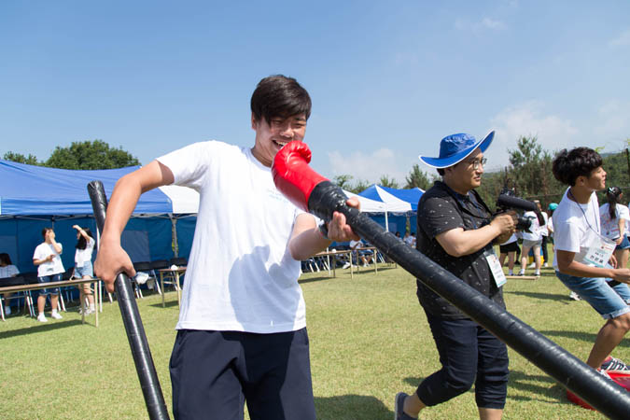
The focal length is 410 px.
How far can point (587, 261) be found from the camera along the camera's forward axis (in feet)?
11.0

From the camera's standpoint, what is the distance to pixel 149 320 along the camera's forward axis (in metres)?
7.93

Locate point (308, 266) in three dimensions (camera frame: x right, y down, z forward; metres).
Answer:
(-0.27, 2.33, 17.00)

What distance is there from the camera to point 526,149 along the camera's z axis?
33594 millimetres

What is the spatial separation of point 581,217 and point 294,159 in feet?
10.1

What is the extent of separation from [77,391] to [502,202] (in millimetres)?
4532

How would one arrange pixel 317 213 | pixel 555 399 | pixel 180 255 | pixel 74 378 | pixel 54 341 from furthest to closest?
pixel 180 255, pixel 54 341, pixel 74 378, pixel 555 399, pixel 317 213

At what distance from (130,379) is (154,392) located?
4062 millimetres

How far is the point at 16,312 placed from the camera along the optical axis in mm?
10438

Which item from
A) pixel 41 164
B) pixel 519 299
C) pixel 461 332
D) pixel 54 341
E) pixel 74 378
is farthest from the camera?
pixel 41 164

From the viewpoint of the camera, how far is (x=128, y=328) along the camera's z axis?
4.18 ft

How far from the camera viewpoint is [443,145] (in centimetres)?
280

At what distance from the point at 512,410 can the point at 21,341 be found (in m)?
7.45

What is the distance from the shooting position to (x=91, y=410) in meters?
3.82

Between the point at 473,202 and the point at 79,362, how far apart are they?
535cm

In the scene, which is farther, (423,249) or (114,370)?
(114,370)

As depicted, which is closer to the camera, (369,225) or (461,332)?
(369,225)

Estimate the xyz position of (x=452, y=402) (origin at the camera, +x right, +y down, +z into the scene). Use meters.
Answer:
(1.20, 1.69, 3.60)

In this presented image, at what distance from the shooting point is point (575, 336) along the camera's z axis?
547 centimetres

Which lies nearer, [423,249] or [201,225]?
[201,225]

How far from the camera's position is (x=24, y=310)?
34.1 ft

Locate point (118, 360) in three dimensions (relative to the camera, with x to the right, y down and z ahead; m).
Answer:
(-2.59, 1.99, 5.42)

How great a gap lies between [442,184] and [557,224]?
1379 mm
